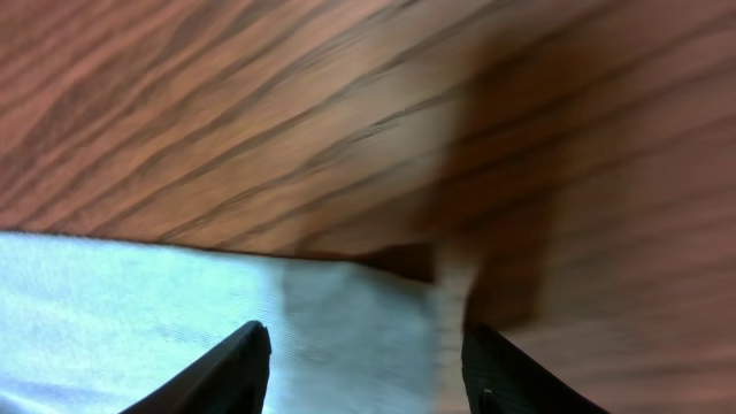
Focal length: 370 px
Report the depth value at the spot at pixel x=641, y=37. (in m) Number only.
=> 0.070
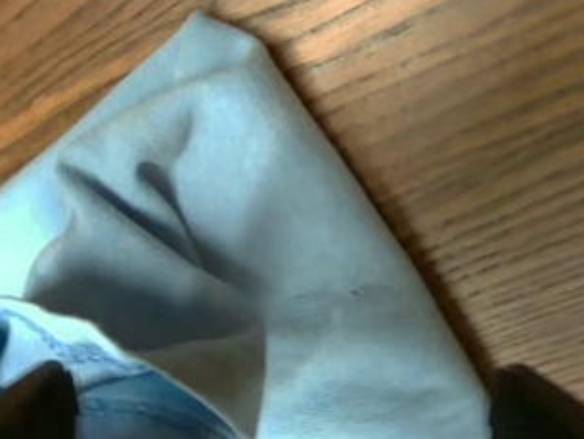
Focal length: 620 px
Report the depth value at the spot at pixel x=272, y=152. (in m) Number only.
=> 0.171
